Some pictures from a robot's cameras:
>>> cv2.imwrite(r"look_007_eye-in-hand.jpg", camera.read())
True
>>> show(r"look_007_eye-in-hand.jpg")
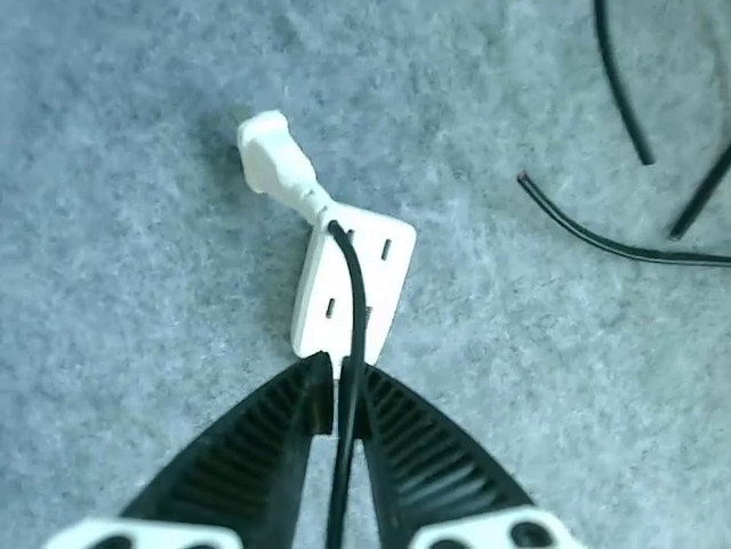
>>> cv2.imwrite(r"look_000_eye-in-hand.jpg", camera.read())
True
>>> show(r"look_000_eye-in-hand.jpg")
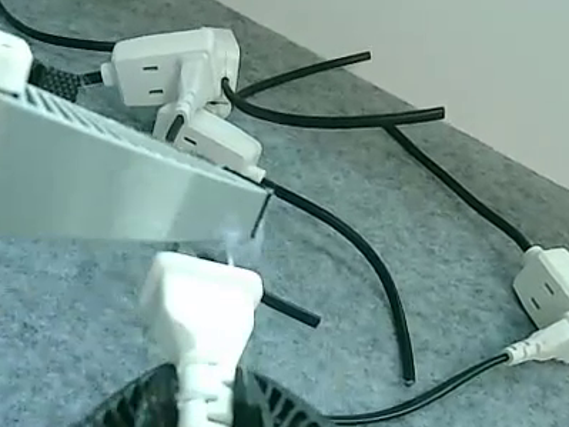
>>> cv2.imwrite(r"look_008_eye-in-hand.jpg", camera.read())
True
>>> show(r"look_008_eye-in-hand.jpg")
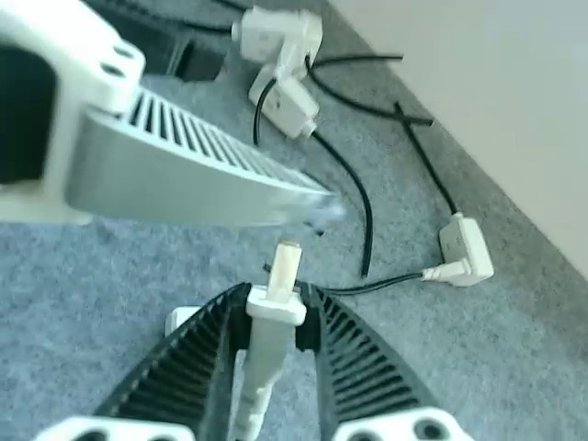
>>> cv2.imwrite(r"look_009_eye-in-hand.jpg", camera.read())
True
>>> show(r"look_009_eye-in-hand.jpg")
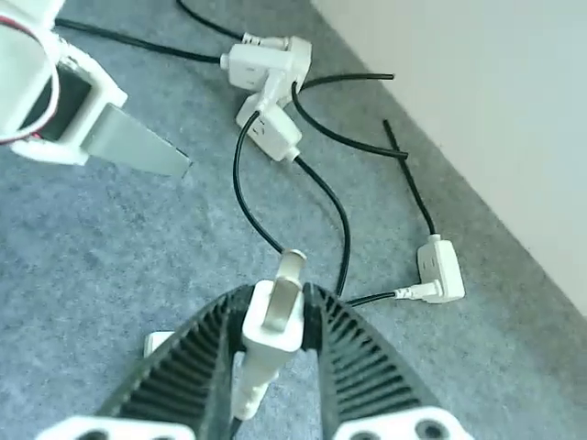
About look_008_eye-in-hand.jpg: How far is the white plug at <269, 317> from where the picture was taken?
0.112 meters.
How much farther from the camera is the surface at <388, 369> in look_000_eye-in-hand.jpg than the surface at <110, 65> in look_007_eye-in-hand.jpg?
0.115 meters.
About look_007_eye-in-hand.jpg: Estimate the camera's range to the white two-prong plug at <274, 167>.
0.143 meters.
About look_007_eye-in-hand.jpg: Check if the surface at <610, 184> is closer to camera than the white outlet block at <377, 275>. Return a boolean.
False
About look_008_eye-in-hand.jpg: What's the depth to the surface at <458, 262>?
0.313 meters.
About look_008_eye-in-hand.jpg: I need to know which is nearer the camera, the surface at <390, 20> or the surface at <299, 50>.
The surface at <299, 50>.
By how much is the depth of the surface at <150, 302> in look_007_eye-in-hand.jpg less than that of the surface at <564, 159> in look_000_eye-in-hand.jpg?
0.259 meters.
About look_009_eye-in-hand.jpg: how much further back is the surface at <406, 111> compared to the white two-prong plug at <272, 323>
0.335 meters.
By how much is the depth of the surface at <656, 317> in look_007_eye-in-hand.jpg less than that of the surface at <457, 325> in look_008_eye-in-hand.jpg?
0.094 meters.
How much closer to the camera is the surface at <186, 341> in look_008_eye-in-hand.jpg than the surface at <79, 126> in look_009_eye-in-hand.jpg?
0.073 meters.
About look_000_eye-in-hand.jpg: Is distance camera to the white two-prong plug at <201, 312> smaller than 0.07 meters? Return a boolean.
False
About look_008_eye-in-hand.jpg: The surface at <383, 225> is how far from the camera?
0.324 meters.
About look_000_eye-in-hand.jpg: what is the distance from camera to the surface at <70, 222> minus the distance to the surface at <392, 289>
-0.177 meters.
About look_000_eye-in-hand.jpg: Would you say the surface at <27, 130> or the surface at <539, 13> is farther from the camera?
The surface at <539, 13>.
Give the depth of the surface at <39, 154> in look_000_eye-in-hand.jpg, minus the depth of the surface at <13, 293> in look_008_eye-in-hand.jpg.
-0.084 meters.
